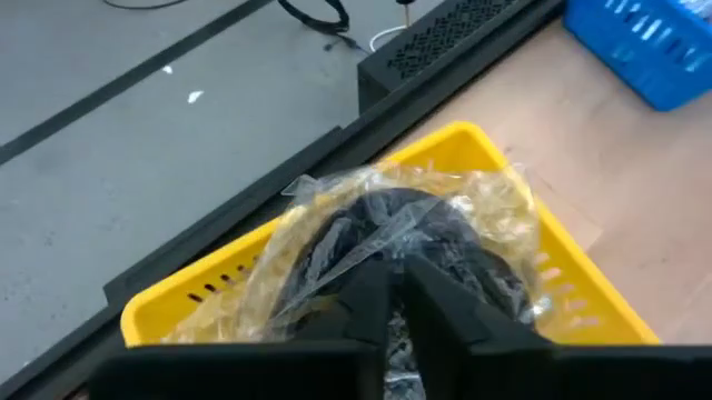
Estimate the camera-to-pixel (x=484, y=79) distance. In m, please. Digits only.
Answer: 0.23
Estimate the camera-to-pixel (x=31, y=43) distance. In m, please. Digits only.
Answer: 1.35
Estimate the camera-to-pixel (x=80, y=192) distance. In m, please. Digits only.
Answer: 1.10
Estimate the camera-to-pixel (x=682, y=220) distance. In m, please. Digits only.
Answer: 0.19
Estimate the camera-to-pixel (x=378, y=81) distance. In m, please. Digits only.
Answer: 0.56
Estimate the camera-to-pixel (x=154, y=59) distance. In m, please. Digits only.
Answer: 1.30
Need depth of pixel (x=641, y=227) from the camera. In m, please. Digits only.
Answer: 0.19
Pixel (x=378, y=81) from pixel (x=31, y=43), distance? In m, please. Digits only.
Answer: 1.54
